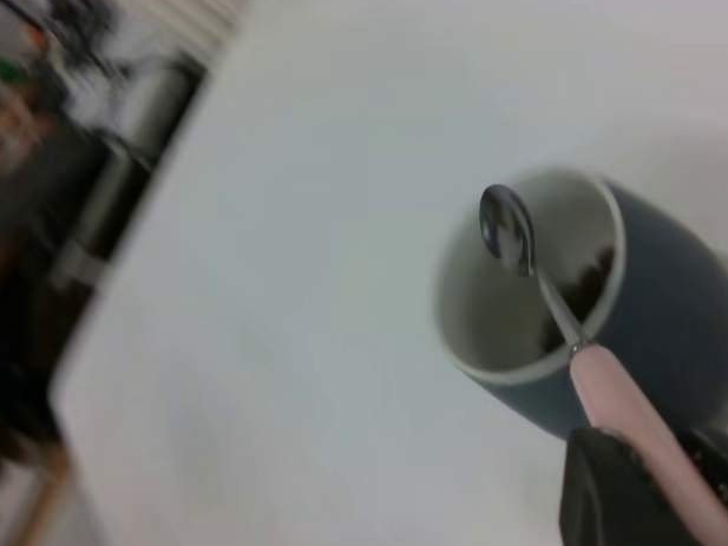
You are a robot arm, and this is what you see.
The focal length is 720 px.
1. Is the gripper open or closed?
Closed around an object's handle.
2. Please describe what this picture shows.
A spoon with a pink handle and a metal tip is held by a dark gripper above a dark grey cup with a pale interior, which lies on its side on a white surface.
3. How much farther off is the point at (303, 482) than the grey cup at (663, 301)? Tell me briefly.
About 19.9 cm.
